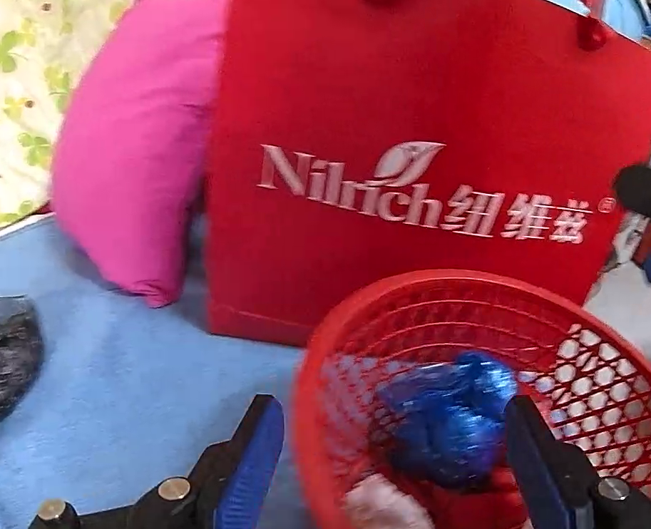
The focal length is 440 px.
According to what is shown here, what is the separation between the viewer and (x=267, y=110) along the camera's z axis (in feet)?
0.906

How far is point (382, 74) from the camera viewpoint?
24.1 cm

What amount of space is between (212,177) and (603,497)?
0.310 metres

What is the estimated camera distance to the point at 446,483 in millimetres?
242

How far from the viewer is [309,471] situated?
150 millimetres

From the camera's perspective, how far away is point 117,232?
0.431 metres

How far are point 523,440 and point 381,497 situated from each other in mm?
151

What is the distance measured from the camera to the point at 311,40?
0.243 meters

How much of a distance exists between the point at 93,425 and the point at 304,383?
23.0 centimetres

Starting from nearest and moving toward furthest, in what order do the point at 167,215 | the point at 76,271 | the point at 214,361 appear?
the point at 214,361 < the point at 167,215 < the point at 76,271

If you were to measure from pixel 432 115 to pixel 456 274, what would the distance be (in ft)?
0.333

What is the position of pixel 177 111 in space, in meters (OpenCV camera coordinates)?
(-0.152, -0.153, 0.405)

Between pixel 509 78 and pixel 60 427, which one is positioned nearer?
pixel 509 78

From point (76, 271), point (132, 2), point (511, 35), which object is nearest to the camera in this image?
point (511, 35)

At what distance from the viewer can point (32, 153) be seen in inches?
28.10

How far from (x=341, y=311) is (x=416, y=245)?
0.096m

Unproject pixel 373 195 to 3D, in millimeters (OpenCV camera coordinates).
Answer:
(31, -46, 286)

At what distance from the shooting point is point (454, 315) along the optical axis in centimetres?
27.8

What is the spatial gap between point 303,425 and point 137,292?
1.137 feet

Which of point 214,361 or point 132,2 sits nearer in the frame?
point 214,361

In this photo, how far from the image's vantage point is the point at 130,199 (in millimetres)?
419

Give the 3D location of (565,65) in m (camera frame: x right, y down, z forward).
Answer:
(0.145, -0.129, 0.224)

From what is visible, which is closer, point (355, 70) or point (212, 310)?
point (355, 70)
